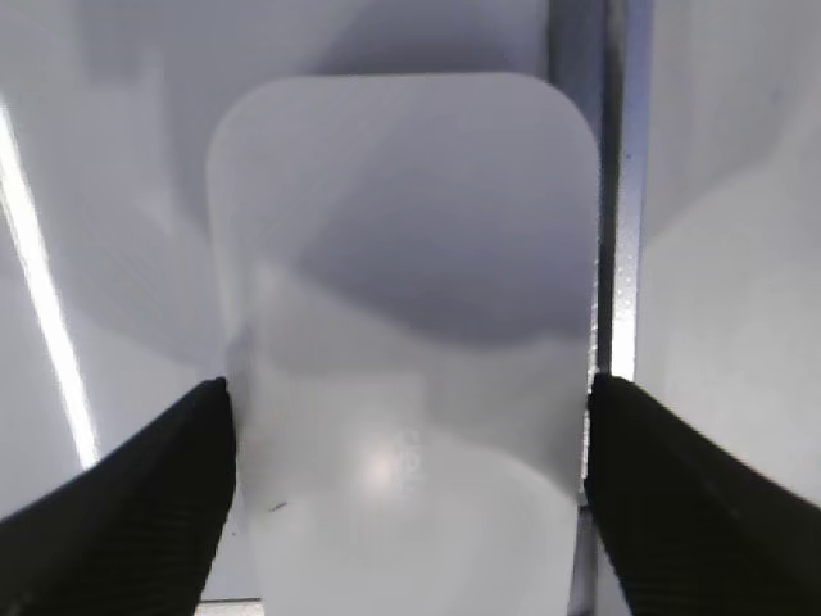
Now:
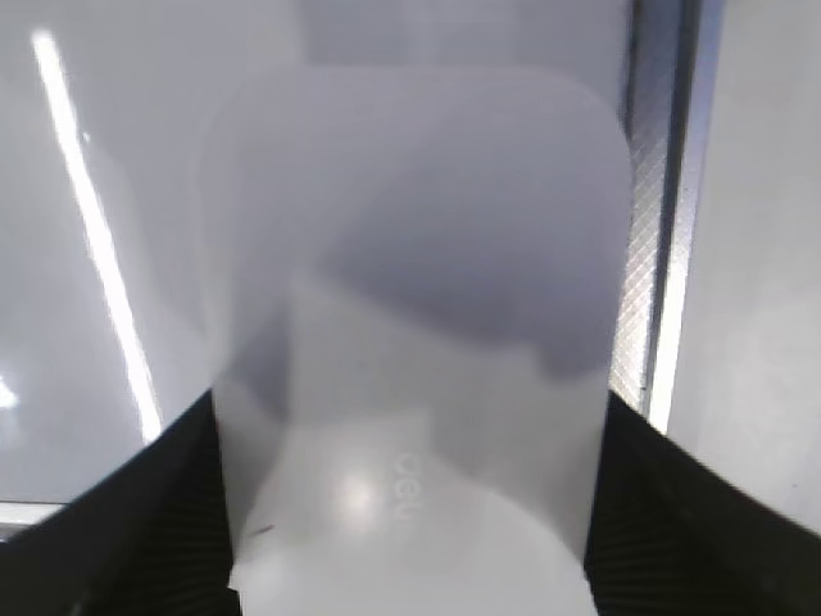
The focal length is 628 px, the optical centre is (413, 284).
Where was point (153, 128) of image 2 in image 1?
out of view
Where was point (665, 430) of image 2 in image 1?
hidden
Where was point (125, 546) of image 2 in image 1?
on the gripper
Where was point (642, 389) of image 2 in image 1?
hidden
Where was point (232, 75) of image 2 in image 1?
[47, 57]
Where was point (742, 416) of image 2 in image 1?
hidden
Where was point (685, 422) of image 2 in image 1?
hidden
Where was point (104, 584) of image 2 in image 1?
on the gripper
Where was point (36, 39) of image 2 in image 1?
out of view
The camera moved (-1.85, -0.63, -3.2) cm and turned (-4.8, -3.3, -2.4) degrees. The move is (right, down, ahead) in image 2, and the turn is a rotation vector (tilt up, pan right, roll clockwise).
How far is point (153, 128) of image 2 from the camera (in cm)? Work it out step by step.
Match in image 1: out of view, so can't triangulate
Estimated depth ≈ 16.7 cm
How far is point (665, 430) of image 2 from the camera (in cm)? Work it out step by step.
Match in image 1: hidden, so can't triangulate
Estimated depth ≈ 18.7 cm
